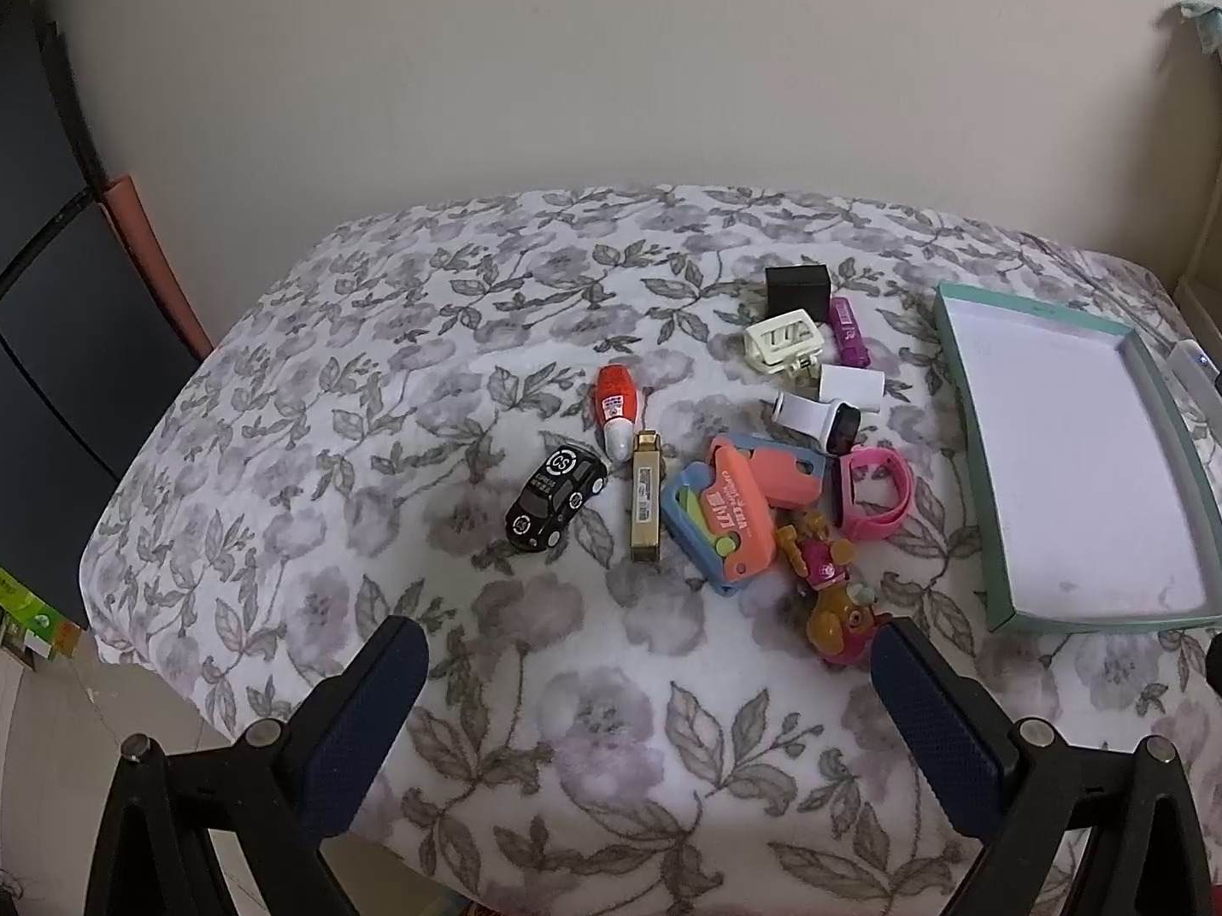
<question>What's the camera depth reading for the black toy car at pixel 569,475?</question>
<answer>30.6 cm.</answer>
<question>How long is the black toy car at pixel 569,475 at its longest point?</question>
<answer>7.2 cm.</answer>
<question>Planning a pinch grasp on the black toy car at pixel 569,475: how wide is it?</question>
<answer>3.4 cm.</answer>
